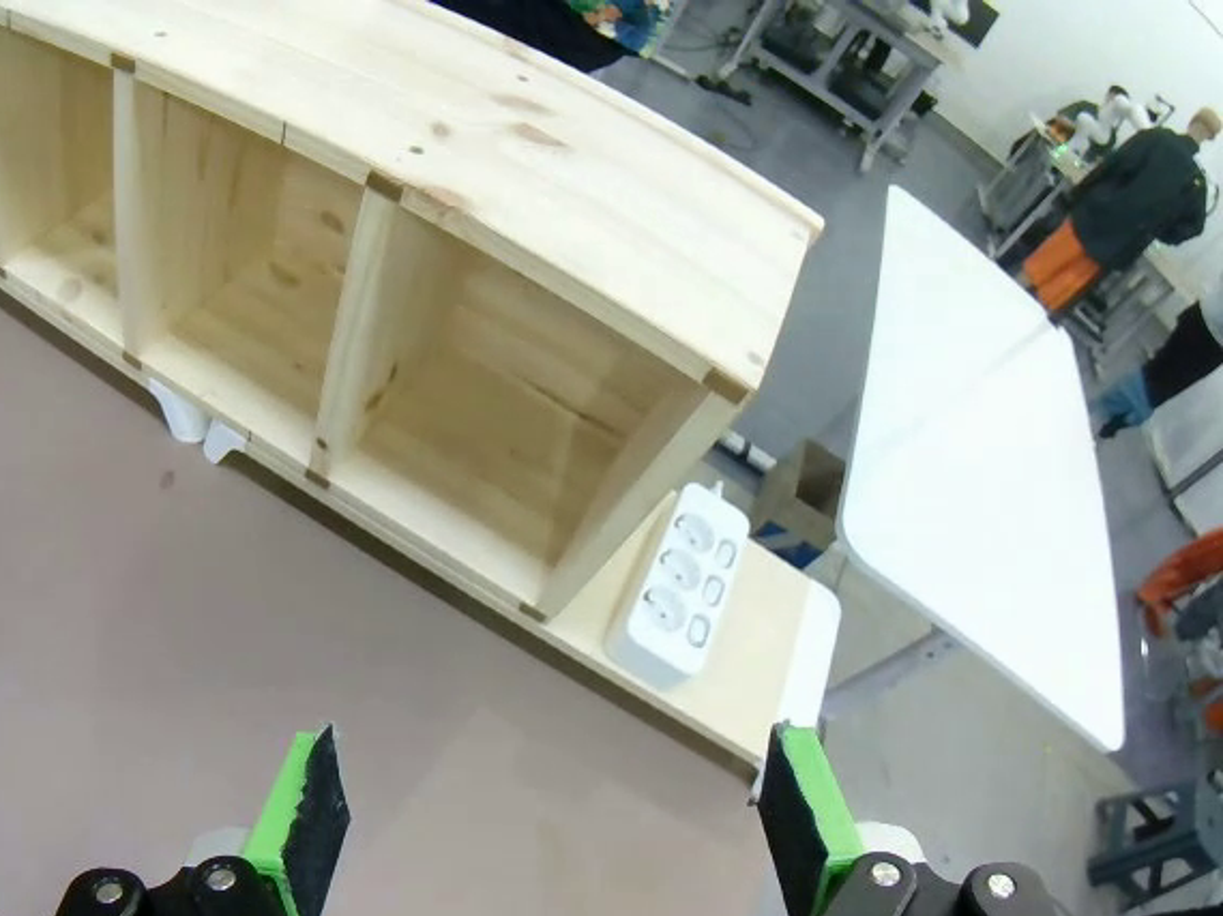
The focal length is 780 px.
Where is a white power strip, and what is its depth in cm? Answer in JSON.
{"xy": [668, 621], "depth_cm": 57.9}
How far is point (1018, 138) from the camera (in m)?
4.486
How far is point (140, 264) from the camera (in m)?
0.482
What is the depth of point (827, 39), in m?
3.724
